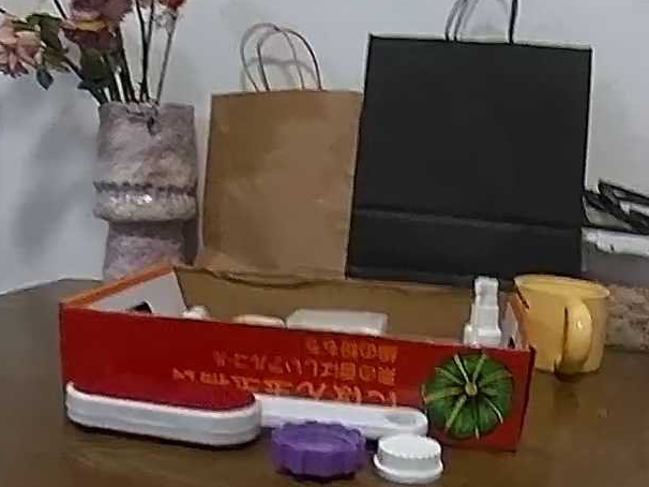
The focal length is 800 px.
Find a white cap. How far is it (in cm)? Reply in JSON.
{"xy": [406, 456], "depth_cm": 46.6}
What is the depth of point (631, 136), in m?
0.898
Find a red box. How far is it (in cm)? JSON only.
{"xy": [115, 344], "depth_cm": 54.4}
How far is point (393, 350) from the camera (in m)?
0.515
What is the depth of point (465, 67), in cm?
83.1
